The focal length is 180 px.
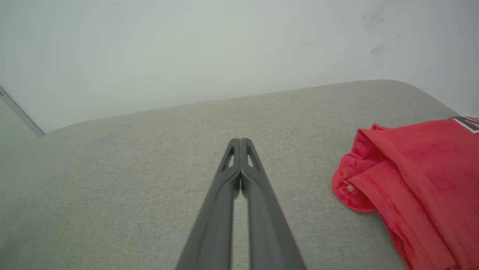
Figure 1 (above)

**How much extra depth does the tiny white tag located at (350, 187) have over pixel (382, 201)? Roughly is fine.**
0.04 meters.

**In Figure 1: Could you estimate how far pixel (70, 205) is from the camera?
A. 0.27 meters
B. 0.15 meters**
A

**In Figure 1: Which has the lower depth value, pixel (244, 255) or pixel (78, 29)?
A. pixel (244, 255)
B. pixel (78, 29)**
A

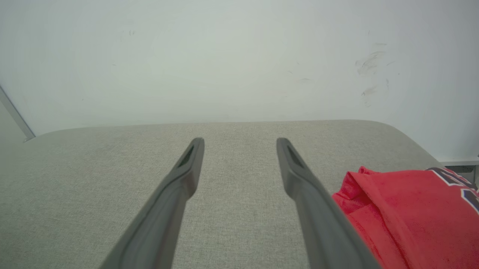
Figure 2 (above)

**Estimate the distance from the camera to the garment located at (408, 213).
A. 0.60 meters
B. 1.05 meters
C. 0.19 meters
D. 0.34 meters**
C

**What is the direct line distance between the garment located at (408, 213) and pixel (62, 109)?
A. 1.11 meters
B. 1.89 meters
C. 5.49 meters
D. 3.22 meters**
A

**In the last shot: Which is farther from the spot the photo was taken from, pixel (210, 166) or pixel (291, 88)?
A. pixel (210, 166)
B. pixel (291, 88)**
B

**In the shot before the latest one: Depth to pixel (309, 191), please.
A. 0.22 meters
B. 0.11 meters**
A

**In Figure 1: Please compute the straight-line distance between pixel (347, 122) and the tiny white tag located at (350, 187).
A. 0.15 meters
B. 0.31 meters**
A

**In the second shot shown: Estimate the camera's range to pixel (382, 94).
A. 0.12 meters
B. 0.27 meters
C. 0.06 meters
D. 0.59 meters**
D

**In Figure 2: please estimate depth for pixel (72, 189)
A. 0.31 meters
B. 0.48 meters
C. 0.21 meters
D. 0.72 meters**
A

